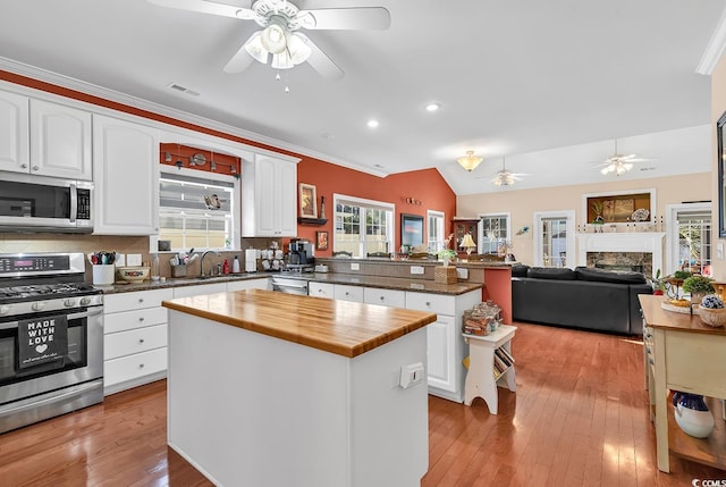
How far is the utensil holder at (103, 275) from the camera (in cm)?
310.0
